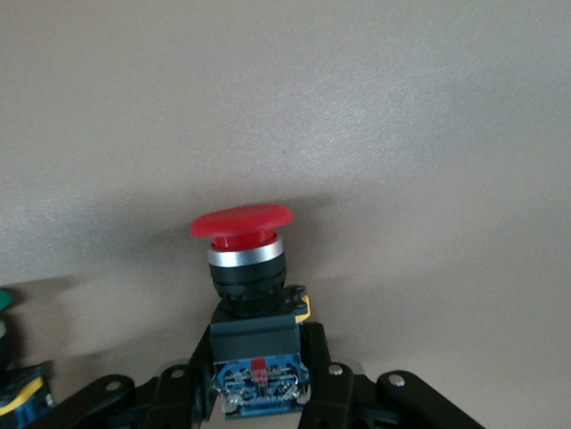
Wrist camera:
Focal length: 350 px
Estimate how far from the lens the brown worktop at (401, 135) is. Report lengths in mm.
150
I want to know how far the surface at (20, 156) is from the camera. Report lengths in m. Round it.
0.15
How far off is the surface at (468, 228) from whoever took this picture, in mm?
156
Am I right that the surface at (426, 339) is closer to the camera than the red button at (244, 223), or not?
no
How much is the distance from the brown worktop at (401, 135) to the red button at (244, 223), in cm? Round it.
8
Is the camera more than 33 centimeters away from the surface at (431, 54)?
no
